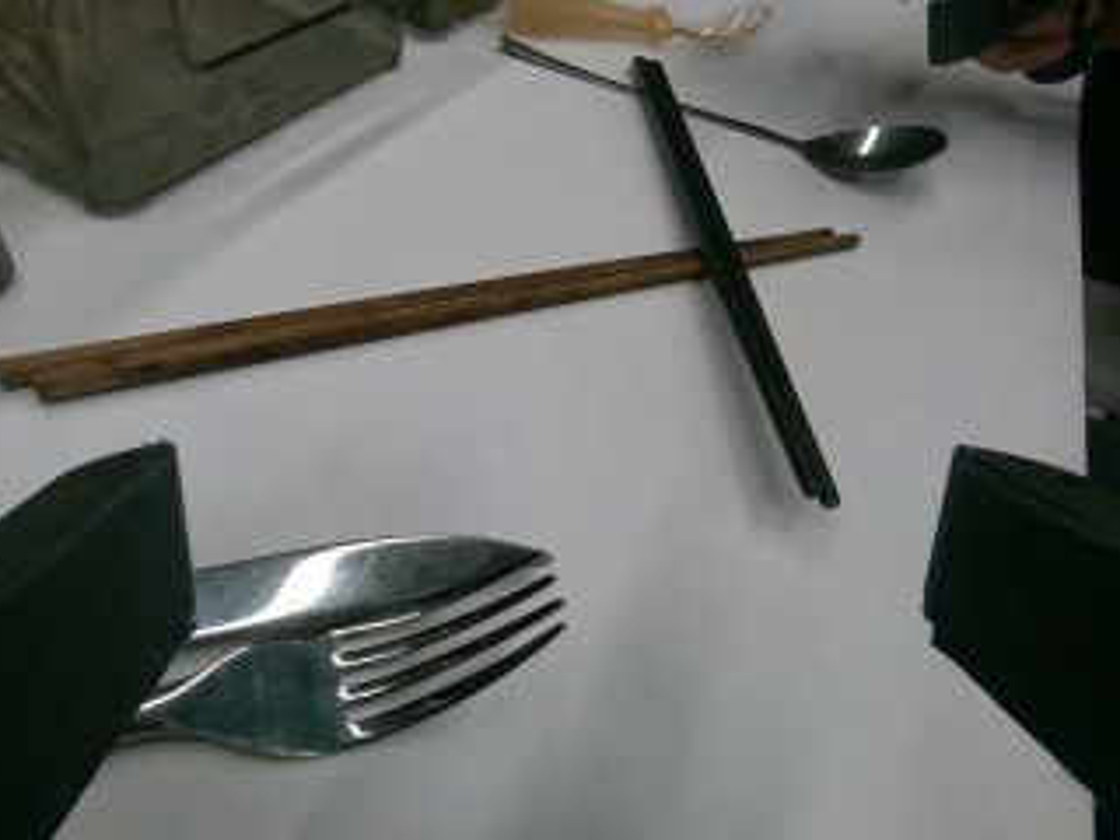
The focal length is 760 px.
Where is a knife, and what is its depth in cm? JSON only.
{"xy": [292, 593], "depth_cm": 14.7}
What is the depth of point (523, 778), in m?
0.134
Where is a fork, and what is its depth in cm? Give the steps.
Location: (285, 698)
Edge pixels: (332, 632), (358, 745)
Size in the image = √((358 - 332)² + (745 - 632)²) = 116 px
Real size ≈ 2.1 cm
Distance = focal length · real size / size in the image = 760 · 2.1 / 116 = 13.8 cm
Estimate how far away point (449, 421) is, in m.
0.186
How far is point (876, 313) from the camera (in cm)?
23.9
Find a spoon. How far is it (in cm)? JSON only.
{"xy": [873, 148], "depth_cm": 28.9}
